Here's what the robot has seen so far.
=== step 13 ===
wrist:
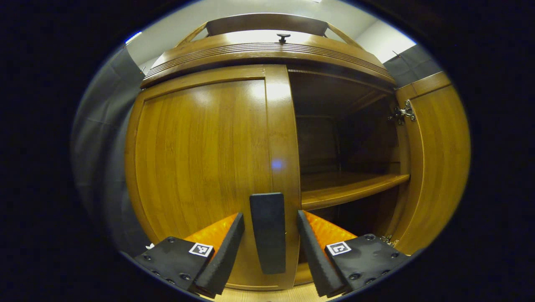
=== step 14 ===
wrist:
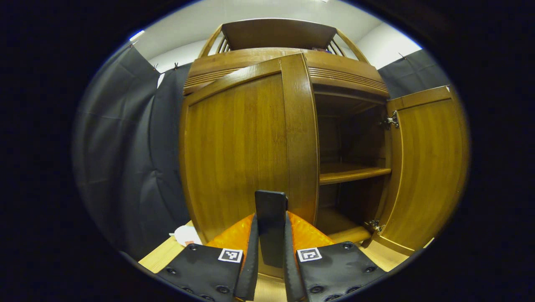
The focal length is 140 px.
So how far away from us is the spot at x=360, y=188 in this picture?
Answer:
16.3 inches
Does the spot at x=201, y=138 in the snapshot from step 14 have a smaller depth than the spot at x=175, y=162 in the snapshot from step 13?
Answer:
no
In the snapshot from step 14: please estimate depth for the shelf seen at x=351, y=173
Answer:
11.4 inches
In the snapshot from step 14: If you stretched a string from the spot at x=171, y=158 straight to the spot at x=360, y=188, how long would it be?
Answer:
45.7 inches
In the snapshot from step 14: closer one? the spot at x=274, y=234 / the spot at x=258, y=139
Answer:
the spot at x=274, y=234
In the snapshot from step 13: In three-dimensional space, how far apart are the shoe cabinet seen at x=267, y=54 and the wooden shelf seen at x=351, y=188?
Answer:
11.0 inches
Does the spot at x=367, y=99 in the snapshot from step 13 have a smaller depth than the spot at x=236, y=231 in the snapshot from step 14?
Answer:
no
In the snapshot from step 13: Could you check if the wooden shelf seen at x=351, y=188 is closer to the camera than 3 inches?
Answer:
no
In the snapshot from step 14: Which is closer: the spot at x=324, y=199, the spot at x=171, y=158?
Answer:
the spot at x=324, y=199
